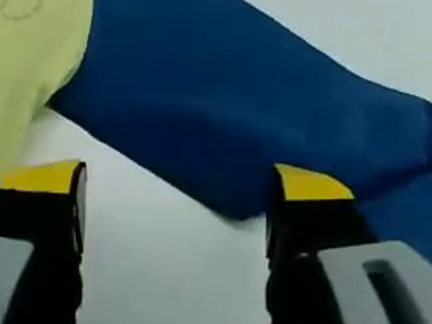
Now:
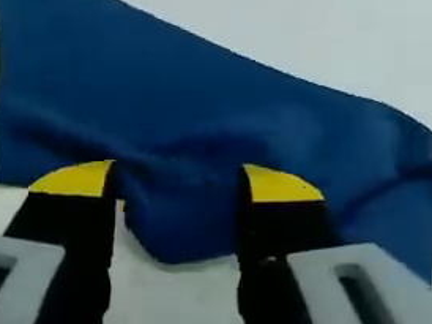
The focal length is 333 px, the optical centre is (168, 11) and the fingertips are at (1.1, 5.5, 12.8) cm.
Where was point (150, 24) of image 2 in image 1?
[237, 5]
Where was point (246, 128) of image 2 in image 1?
[303, 107]
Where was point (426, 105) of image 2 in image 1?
out of view
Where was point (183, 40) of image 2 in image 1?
[264, 23]
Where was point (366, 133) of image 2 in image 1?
[403, 122]
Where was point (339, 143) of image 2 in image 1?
[378, 127]
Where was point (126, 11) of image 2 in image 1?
out of view
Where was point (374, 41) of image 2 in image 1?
[414, 49]
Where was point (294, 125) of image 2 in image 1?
[341, 109]
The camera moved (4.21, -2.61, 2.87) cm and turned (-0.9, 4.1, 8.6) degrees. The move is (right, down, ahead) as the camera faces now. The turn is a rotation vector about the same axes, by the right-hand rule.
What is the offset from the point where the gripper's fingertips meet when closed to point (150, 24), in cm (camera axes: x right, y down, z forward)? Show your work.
In image 1: (237, 5)
Lens distortion: small
Without the rotation = (237, 5) rotated by (0.9, -4.1, -8.6) degrees = (211, -8)
Shift in x = 211 - 150 = 61 px
Pixels from centre = 211 - 168 = 43 px
Depth = (focal length × move right - pixels from centre × move ahead) / shift = (333 × 4.21 - 43 × 2.87) / 61 = (1401.93 - 123.41) / 61 = 1278.52 / 61 = 21.0 cm
Right of the camera = (x - centre x) × depth / focal length = (150 - 168) × 21.0 / 333 = -1.1 cm
Down from the camera = (y - centre y) × depth / focal length = (24 - 11) × 21.0 / 333 = 0.8 cm
Offset = (right, down, depth) - fingertips = (-1.1, 0.8, 21.0) - (1.1, 5.5, 12.8) = (-2.2, -4.7, 8.2) cm
Is that point where the fingertips would close? no
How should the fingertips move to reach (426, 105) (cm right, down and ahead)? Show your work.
In image 1: out of view, so can't triangulate
Depth by eye ≈ 14.8 cm
Right of the camera ≈ 15.2 cm
Down from the camera ≈ 5.5 cm
Offset = (right, down, depth) - fingertips = (15.2, 5.5, 14.8) - (1.1, 5.5, 12.8) = (14.1, 0.0, 2.0) cm
Is that point where the fingertips would close? no
